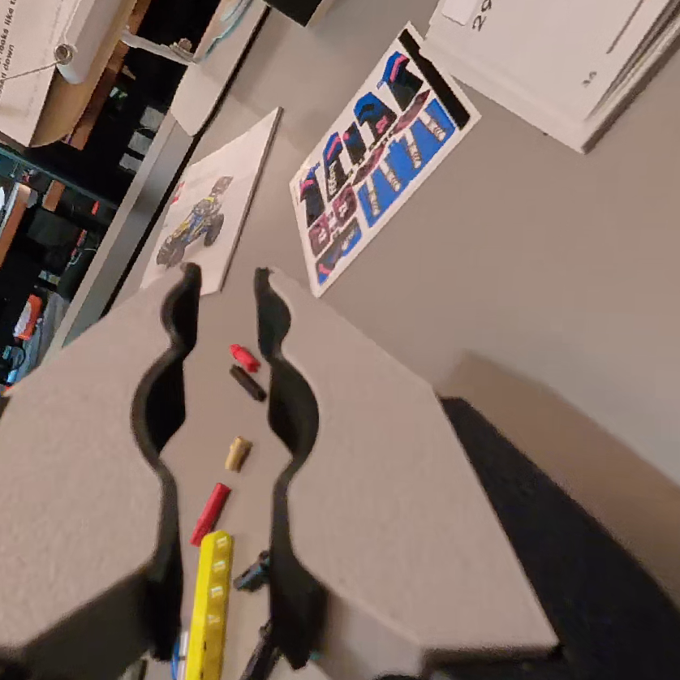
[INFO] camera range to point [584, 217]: 15.1 centimeters.
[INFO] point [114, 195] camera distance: 85.6 centimeters.
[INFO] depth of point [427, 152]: 21.2 centimeters.
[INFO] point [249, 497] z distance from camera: 21.8 centimeters.
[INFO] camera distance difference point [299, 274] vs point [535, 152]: 7.9 centimeters.
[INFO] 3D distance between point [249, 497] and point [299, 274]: 8.6 centimeters.
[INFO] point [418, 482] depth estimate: 8.5 centimeters.
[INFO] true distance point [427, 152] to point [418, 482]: 14.8 centimeters.
